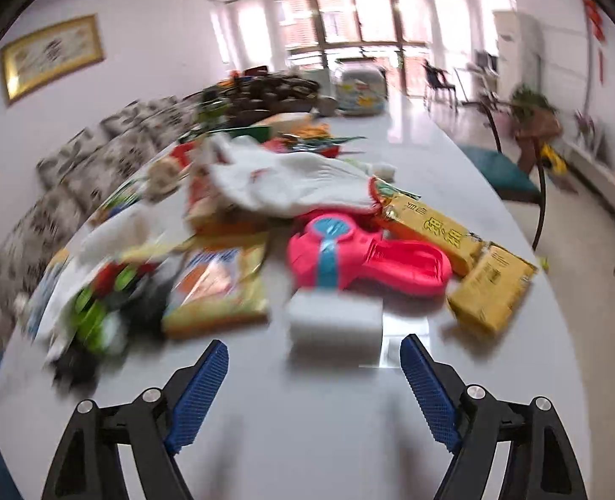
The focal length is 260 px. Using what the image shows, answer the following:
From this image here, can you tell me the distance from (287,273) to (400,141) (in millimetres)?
303

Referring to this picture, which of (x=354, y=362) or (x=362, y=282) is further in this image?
(x=362, y=282)

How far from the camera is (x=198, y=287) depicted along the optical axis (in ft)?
0.61

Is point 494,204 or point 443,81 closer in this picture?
point 494,204

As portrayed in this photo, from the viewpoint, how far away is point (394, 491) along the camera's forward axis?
0.08 metres

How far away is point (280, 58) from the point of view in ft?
11.05

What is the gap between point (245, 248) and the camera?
219 mm

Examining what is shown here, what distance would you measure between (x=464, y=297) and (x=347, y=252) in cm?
7.8

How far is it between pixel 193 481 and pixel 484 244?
0.833 ft

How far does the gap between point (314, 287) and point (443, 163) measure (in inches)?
10.46

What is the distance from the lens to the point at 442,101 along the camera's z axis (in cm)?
318.9

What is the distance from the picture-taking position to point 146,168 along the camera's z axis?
60.4 centimetres

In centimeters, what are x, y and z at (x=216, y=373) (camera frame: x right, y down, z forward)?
(-3.8, 5.0, 9.3)

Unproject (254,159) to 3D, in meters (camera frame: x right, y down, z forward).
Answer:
(-0.050, -0.085, 0.231)

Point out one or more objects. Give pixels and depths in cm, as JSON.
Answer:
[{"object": "white bag", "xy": [295, 179], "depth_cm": 21.2}, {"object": "pink plastic toy", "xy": [367, 256], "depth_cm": 16.5}, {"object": "white block", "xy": [335, 326], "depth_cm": 13.5}, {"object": "chair", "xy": [506, 175], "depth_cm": 80.3}]

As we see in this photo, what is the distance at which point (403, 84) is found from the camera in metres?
3.49

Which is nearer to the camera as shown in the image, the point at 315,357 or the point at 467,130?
the point at 315,357

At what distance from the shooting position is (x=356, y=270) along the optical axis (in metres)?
0.16
